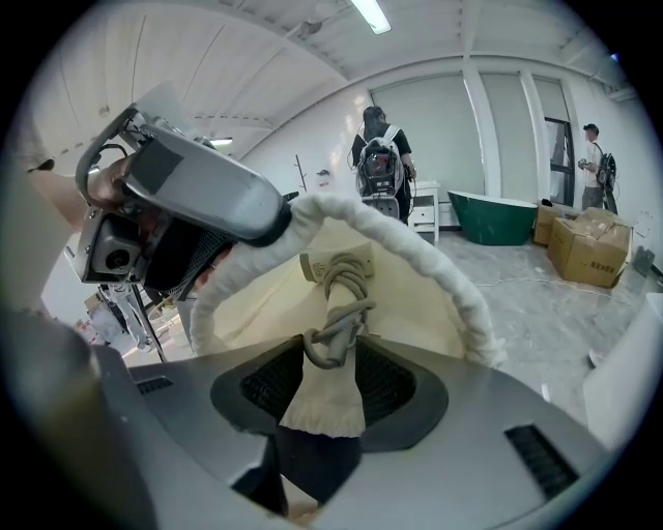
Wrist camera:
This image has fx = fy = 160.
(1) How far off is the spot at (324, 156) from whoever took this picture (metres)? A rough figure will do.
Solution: 2.8 metres.
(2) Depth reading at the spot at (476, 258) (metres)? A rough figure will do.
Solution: 1.4 metres.
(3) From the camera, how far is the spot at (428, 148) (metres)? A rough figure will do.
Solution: 1.9 metres.
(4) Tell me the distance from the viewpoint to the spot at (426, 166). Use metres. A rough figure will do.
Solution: 2.1 metres.
